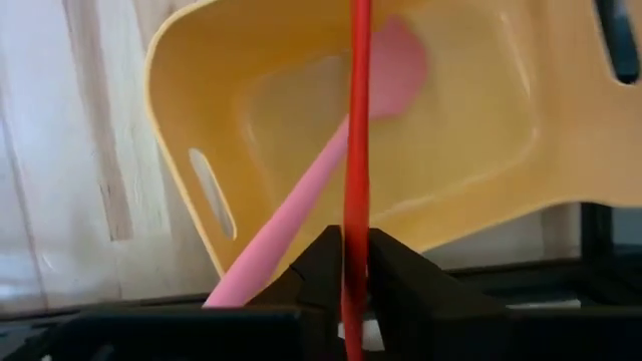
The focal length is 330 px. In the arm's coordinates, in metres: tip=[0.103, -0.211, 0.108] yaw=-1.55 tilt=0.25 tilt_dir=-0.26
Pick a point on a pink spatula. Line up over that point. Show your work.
Pink spatula: at (397, 55)
Going straight down, the gripper lands at: (353, 240)
Gap right in the image ~ 0.042 m
Gap up in the image ~ 0.088 m
Image right, in the arm's axes = (cos(yaw), sin(yaw)) = (cos(-1.55), sin(-1.55)) = (0.021, -1.000)
Image up, in the arm's axes = (-sin(yaw), cos(yaw)) = (1.000, 0.021)
Move = gap right * image right + gap up * image up = 0.042 * (0.021, -1.000) + 0.088 * (1.000, 0.021) = (0.089, -0.040) m
Goal = tip + move = (0.103, -0.211) + (0.089, -0.040) = (0.192, -0.251) m
Distance to move = sqrt(0.089**2 + (-0.040)**2) = 0.098 m
Lined up before moving (within 0.02 m)? 0.098 >= 0.02, so no
